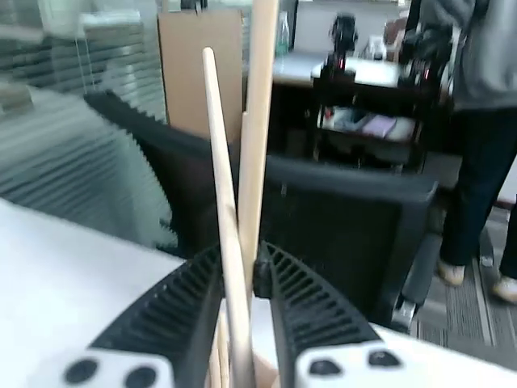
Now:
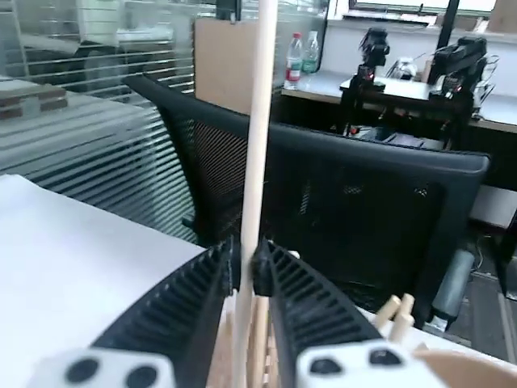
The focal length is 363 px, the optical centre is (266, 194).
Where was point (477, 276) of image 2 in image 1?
hidden
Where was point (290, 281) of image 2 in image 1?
on the gripper
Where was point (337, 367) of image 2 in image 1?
on the gripper
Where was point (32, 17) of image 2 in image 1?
out of view
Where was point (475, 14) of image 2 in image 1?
out of view
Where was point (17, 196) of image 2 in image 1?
out of view
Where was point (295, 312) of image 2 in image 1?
on the gripper
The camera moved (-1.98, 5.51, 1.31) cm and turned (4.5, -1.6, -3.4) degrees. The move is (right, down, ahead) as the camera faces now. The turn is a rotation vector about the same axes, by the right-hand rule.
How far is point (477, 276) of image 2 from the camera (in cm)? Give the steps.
In image 1: hidden, so can't triangulate
Depth: about 161.7 cm
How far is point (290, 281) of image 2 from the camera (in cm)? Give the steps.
In image 1: it moves with the camera, so can't triangulate
Depth: about 10.6 cm
